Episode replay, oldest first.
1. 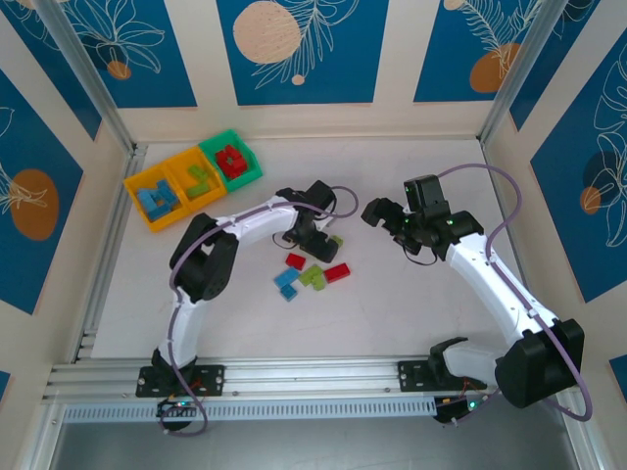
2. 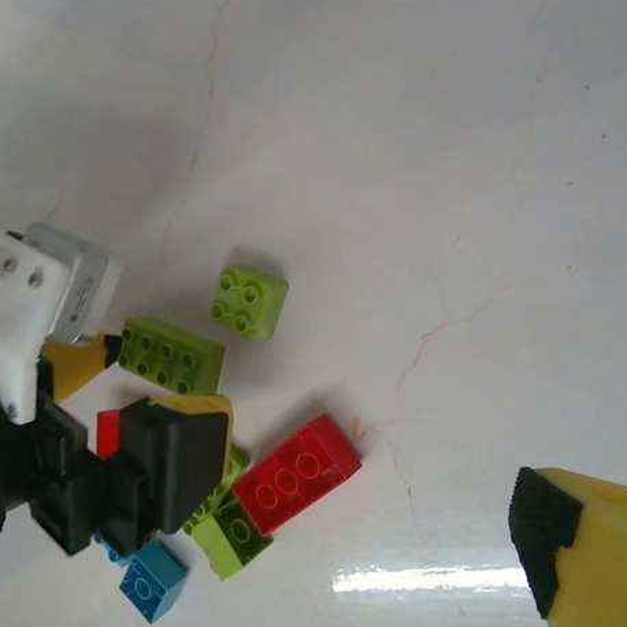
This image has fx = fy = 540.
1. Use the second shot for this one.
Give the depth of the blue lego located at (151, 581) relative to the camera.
33 centimetres
